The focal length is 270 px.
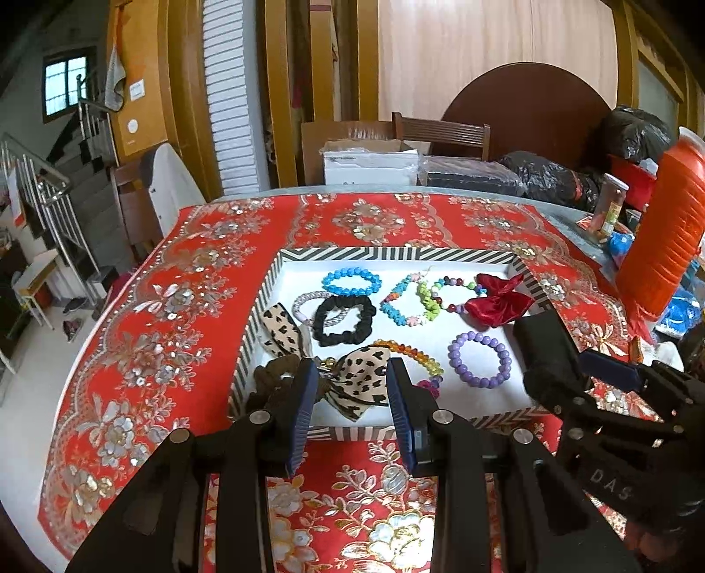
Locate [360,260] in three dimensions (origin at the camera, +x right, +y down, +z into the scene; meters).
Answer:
(0.009, -0.046, 0.350)

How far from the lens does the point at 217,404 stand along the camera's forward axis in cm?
21.9

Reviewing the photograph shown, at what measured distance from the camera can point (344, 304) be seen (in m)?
0.299

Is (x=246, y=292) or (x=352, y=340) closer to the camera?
(x=352, y=340)

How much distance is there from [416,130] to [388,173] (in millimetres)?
333

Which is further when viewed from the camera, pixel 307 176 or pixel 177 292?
pixel 307 176

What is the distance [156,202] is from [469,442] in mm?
1269

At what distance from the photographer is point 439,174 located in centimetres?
65.2

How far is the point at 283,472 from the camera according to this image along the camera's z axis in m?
0.062

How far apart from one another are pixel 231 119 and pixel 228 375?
1091mm

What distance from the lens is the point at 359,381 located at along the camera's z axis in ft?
0.694

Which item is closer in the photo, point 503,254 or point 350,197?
point 503,254

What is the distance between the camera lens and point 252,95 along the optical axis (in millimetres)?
854

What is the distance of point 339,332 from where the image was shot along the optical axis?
284 mm

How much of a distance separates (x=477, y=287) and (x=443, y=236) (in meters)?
0.150

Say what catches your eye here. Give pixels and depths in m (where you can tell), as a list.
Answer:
- striped-rim white tray [388,256]: 0.346 m
- purple bead bracelet [480,359]
- red-orange ribbed container [669,229]
- multicolour star bracelet [410,300]
- red velvet bow [500,302]: 0.287 m
- black scrunchie [344,324]: 0.292 m

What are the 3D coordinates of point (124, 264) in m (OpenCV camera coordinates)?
(-1.713, -0.236, 1.483)

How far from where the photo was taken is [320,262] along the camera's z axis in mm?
351
